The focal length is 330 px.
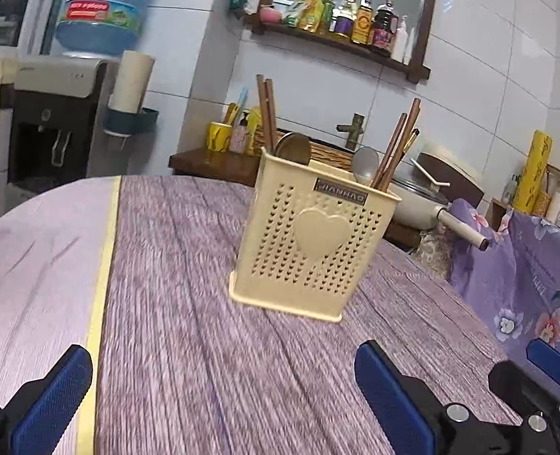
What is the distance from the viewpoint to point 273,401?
0.223 m

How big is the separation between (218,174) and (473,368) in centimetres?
78.6

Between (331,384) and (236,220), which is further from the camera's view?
(236,220)

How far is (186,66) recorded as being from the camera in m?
0.889

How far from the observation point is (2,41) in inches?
23.30

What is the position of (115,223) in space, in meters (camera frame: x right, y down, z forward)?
(-0.219, -0.008, 0.400)

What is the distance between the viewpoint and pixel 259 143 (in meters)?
1.001

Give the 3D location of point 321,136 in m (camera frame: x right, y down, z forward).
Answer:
(0.177, -0.369, 1.301)

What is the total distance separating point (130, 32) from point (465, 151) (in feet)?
4.394

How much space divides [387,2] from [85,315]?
4.538 feet

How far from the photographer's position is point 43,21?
69.3 centimetres

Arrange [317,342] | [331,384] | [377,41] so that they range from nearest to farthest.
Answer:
[331,384] < [317,342] < [377,41]

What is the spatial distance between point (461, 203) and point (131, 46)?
111.8 centimetres

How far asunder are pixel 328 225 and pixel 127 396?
0.736 feet

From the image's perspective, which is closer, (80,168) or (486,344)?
(486,344)

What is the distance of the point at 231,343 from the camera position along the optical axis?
0.880ft

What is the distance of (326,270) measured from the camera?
1.083 feet

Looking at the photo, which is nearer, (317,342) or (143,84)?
(317,342)

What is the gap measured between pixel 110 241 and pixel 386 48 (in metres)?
1.169

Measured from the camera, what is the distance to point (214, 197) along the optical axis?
24.72 inches

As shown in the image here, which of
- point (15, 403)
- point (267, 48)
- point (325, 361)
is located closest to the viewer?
point (15, 403)

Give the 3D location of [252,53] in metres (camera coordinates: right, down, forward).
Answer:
(-0.088, -0.723, 1.220)

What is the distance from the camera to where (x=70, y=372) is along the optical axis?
0.260ft
